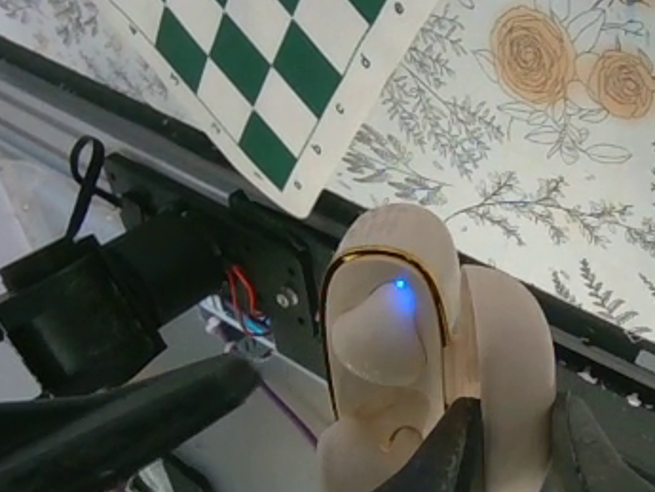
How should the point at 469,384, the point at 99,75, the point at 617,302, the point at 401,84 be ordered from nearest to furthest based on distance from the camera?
1. the point at 469,384
2. the point at 617,302
3. the point at 401,84
4. the point at 99,75

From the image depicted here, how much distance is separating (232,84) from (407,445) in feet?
1.157

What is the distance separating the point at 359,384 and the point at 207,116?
1.250 ft

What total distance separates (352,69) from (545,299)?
0.467ft

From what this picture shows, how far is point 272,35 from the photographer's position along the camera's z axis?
17.00 inches

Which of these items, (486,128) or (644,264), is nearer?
(644,264)

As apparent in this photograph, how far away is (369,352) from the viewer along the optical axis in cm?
14.5

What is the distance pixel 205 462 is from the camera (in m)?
0.856

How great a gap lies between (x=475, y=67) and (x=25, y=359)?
0.298 meters

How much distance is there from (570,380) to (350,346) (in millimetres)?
279

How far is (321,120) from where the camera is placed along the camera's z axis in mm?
437

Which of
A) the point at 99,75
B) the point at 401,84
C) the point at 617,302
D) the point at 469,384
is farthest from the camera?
the point at 99,75

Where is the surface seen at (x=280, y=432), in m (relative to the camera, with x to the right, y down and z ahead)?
(-0.036, 0.152, 0.685)

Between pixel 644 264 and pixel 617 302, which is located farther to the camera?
pixel 617 302

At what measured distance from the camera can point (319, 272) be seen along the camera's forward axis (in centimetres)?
51.3

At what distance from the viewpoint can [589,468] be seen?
0.095 metres

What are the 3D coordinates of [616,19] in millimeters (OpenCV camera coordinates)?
(103, -82, 285)

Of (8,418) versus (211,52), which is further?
(211,52)

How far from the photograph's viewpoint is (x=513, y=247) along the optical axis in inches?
14.98

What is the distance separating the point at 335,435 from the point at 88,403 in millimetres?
43

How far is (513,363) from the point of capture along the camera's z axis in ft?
0.470

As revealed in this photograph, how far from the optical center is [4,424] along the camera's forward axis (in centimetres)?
15.1

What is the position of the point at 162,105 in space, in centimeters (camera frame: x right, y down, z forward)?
(-9.7, -8.6, 55.1)
